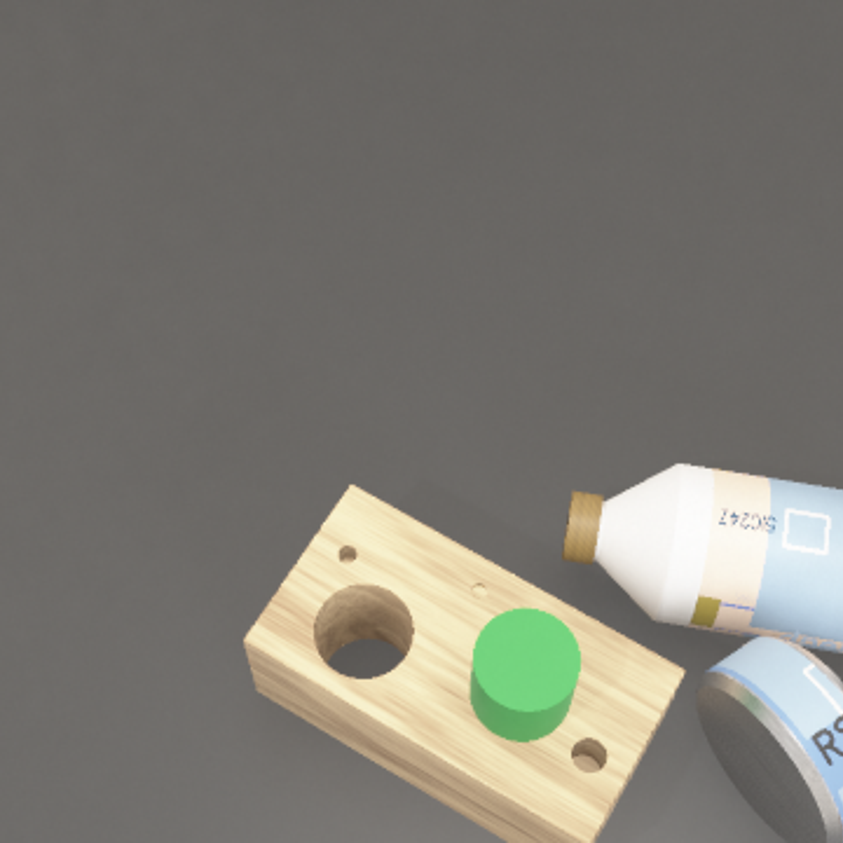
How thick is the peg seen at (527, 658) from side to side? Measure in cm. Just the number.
4.0

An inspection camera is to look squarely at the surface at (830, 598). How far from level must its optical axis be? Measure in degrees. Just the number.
46

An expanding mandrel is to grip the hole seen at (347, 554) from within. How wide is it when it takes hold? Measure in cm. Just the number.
0.8

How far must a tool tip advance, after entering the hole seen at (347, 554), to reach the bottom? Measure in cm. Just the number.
1.3

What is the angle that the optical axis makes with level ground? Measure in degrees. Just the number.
63

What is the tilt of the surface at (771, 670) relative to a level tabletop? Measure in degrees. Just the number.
34

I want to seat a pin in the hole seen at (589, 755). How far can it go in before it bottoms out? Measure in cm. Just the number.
2.4

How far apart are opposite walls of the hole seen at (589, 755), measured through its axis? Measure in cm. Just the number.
1.4

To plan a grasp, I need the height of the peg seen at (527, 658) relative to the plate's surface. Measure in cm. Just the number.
3.9

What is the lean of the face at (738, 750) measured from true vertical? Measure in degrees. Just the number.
0

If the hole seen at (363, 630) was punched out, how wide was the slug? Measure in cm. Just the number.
4.0

